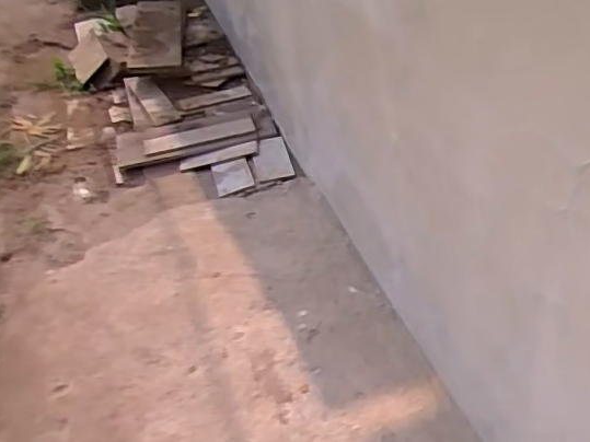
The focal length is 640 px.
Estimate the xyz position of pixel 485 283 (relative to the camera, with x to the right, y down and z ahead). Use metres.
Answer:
(0.251, 0.083, 0.830)

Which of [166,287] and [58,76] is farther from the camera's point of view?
[58,76]

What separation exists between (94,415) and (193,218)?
527 millimetres

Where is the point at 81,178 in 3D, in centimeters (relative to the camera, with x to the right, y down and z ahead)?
(-56.6, -11.2, 171.9)

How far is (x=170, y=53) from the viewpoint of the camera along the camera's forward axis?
6.968 ft

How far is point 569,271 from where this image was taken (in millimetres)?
646

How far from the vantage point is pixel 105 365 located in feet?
3.662

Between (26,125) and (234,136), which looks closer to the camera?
(234,136)

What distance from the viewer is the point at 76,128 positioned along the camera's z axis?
2011mm

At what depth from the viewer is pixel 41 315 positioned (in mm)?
1263

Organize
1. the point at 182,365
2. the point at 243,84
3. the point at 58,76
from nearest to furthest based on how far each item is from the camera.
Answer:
the point at 182,365 < the point at 243,84 < the point at 58,76

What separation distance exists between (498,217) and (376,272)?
42.9cm

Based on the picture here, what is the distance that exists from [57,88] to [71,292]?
3.852ft

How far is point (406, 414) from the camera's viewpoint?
0.969 metres

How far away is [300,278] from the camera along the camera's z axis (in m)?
1.237

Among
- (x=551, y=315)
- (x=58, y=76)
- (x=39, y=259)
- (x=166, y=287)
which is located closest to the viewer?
(x=551, y=315)

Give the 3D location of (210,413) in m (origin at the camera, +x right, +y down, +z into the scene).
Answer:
(-0.131, 0.299, 0.998)

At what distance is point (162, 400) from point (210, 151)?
0.816 metres

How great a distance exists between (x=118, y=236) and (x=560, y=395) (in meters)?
1.063

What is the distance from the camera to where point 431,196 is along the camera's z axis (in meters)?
0.991

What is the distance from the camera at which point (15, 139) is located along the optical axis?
1.946m

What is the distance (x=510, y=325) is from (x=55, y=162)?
4.703ft

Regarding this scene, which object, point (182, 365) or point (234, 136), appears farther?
point (234, 136)
